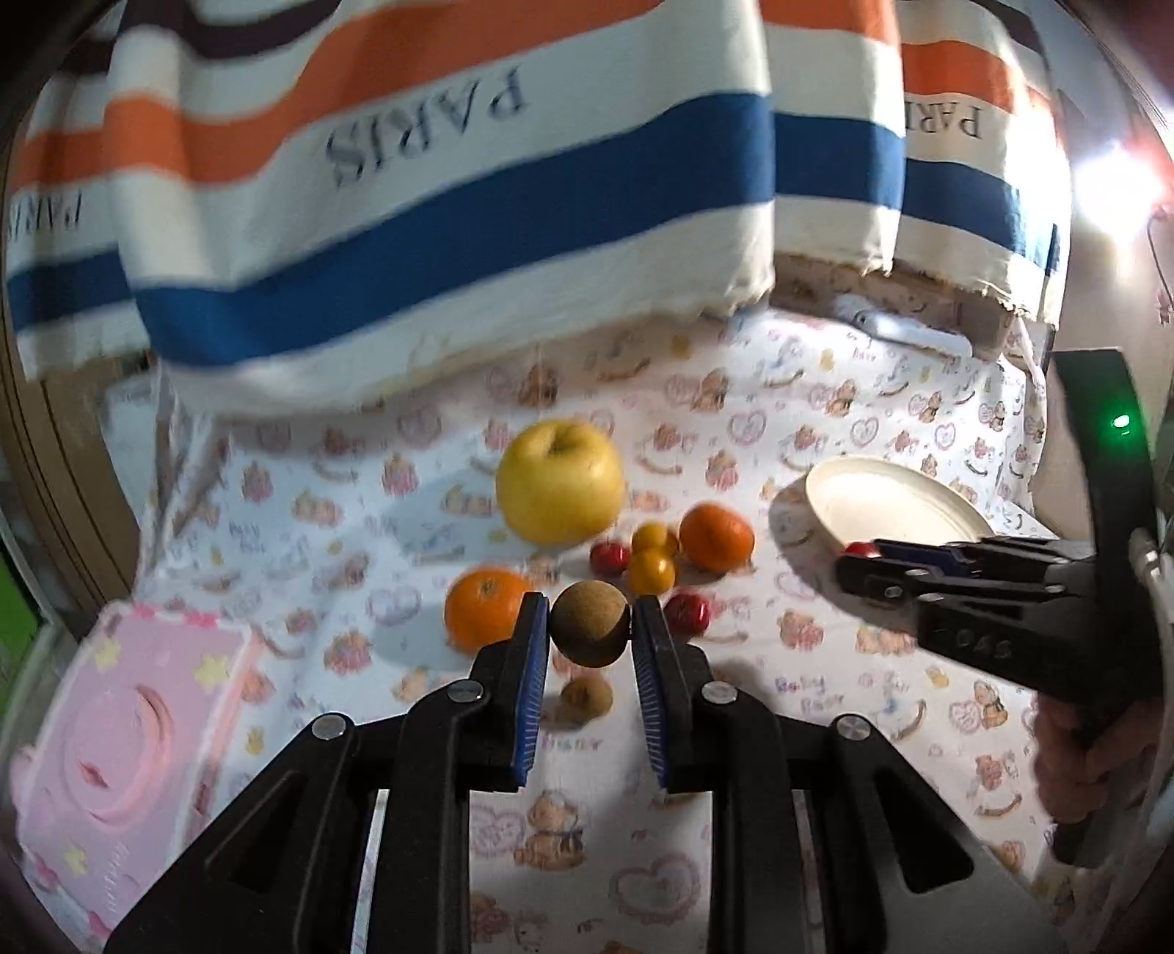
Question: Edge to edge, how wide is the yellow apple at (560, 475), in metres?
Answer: ~0.081 metres

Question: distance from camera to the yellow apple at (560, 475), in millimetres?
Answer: ~266 millimetres

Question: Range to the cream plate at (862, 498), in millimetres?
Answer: ~347 millimetres

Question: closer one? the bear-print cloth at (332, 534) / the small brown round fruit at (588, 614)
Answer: the small brown round fruit

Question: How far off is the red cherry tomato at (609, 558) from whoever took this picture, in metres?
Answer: ~0.275 metres

